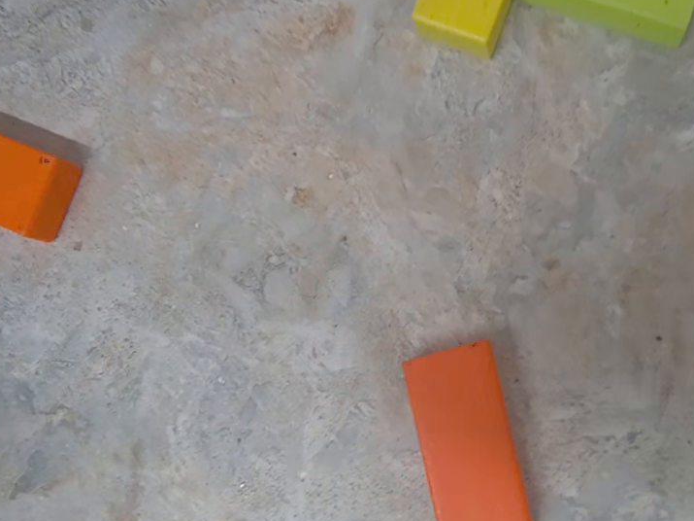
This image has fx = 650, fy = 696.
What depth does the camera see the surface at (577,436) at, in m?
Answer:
0.210 meters
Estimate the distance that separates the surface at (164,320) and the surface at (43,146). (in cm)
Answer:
8.5 centimeters
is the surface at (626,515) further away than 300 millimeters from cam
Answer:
nope
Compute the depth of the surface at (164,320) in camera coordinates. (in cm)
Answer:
26.0 centimeters
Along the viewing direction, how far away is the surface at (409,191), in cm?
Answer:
24.0 centimeters
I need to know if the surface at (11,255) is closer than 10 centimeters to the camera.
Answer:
nope
